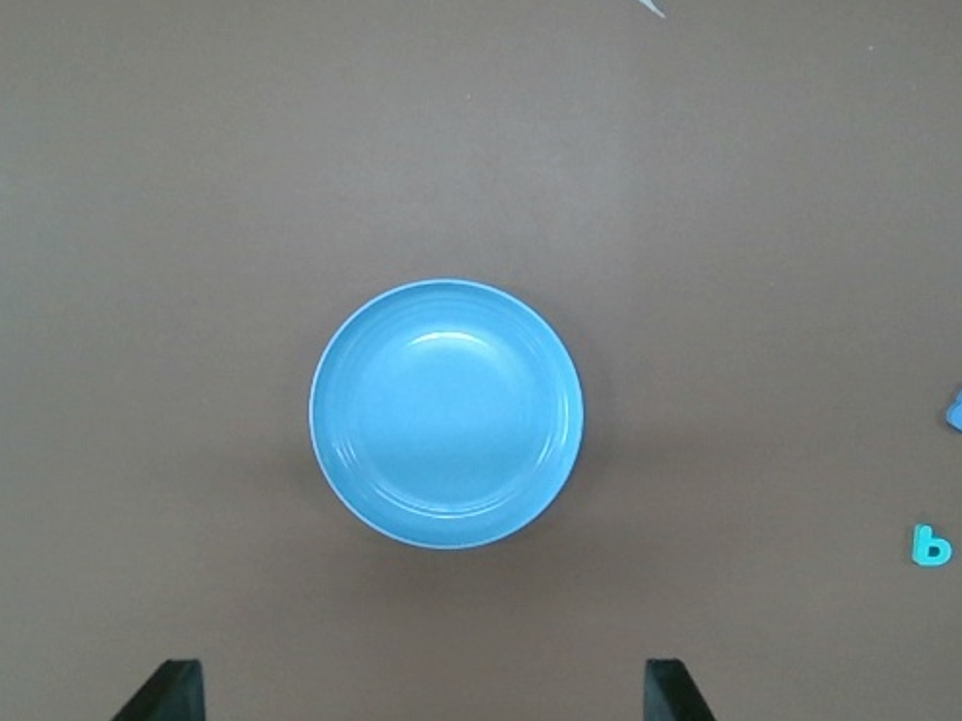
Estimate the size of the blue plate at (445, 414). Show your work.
Real span ≈ 19.7 cm
Opposite edges: (310, 415), (584, 415)
Span in the image = 584 − 310 = 274 px
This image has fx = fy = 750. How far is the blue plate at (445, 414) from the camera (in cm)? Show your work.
Distance = focal length × real span ÷ span in the image = 750 × 19.7 ÷ 274 = 53.9 cm
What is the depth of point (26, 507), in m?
0.582
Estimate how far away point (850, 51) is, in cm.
52.2
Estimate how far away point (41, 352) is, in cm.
56.4
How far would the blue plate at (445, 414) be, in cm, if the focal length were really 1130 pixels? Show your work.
Distance = focal length × real span ÷ span in the image = 1130 × 19.7 ÷ 274 = 81.2 cm
